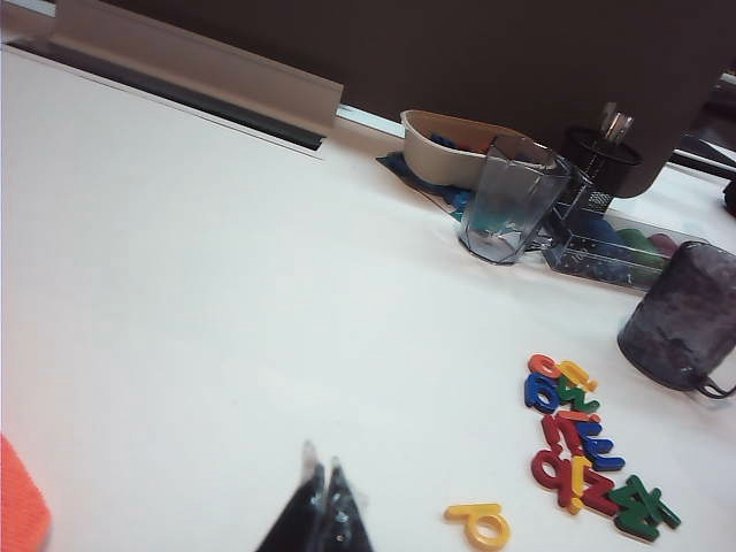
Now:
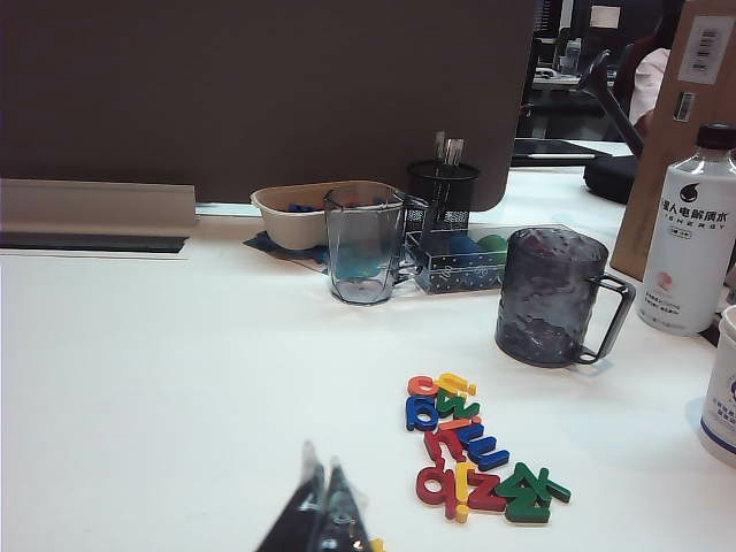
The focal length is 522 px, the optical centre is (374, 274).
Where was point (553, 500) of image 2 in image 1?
[662, 523]
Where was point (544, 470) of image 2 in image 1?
[657, 491]
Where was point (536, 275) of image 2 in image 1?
[696, 294]
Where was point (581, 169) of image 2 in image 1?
[723, 182]
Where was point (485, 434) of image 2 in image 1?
[603, 435]
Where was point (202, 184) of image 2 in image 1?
[348, 85]
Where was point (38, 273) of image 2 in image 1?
[186, 131]
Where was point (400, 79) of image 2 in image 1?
[593, 34]
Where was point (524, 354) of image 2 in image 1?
[647, 365]
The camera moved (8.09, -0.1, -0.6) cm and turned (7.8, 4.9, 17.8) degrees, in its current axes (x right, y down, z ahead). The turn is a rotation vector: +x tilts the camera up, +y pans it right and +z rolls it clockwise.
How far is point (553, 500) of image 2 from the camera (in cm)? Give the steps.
Same point in image 1: (662, 523)
Lens distortion: small
With the camera's turn undone = (662, 523) rotated by (-7.8, -4.9, -17.8) degrees = (696, 502)
Parallax in x = 696 - 553 = 143 px
Pixels from centre = 696 - 374 = 322 px
Depth = (focal length * move right - pixels from centre * move ahead) / parallax = (522 * 8.09 - 322 * (-0.6)) / 143 = (4222.98 - (-193.2)) / 143 = 4416.18 / 143 = 30.9 cm
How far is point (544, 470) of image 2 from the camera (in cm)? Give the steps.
Same point in image 1: (657, 491)
Lens distortion: small
With the camera's turn undone = (657, 491) rotated by (-7.8, -4.9, -17.8) degrees = (679, 472)
Parallax in x = 679 - 544 = 135 px
Pixels from centre = 679 - 374 = 305 px
Depth = (focal length * move right - pixels from centre * move ahead) / parallax = (522 * 8.09 - 305 * (-0.6)) / 135 = (4222.98 - (-183)) / 135 = 4405.98 / 135 = 32.6 cm
